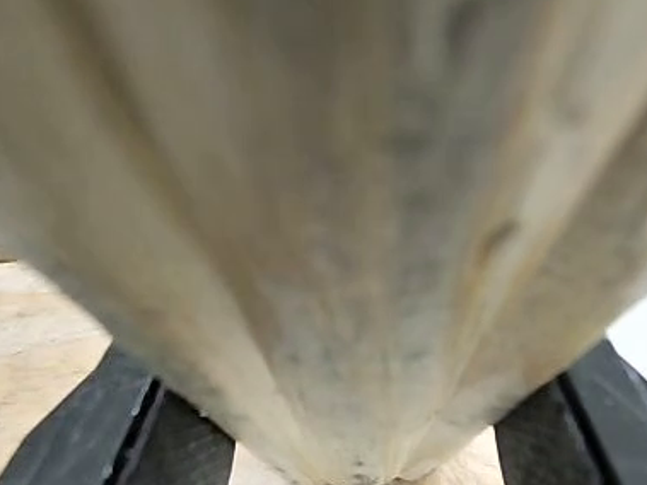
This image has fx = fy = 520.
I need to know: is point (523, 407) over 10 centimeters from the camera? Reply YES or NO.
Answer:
NO
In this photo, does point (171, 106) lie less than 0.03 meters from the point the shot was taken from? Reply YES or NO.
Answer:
NO
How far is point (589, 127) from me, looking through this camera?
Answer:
about 4.1 centimeters
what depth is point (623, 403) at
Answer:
about 5.8 centimeters
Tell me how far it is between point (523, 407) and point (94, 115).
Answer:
about 6.1 centimeters
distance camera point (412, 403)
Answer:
about 6.7 centimeters
